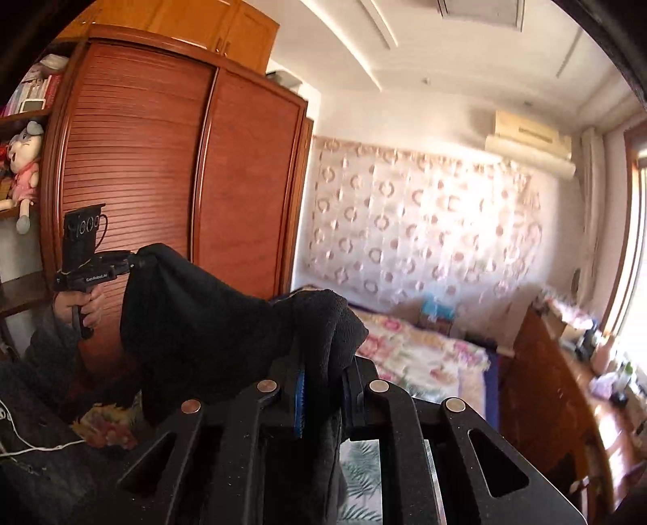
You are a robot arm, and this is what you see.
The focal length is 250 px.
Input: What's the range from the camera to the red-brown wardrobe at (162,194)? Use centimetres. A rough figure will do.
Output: 82 centimetres
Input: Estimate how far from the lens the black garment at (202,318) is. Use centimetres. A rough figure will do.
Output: 15 centimetres
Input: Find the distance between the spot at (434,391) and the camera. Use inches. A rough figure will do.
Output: 41 inches
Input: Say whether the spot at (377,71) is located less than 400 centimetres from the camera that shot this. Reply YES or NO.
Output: YES
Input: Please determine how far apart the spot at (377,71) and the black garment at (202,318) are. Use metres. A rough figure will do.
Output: 2.57 metres
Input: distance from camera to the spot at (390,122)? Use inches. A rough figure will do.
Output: 83 inches
